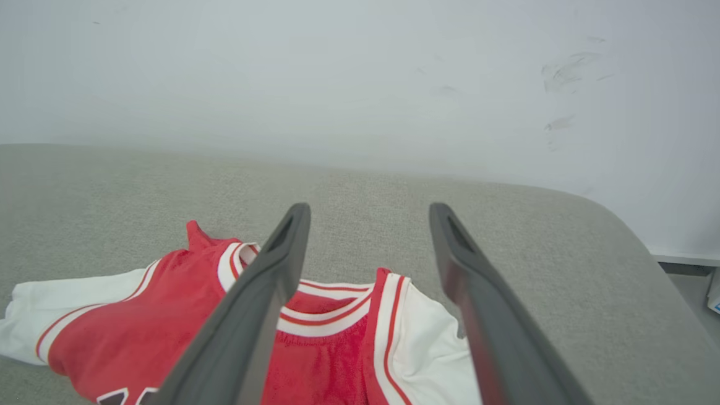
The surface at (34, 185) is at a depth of 15.5 inches.
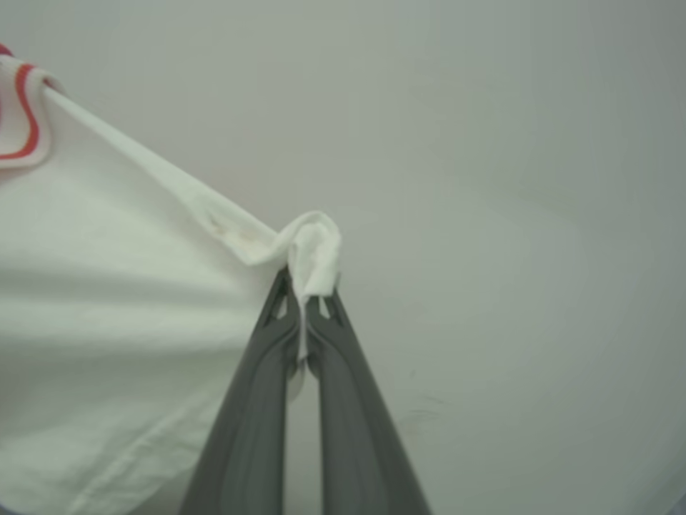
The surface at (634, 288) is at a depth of 19.2 inches.
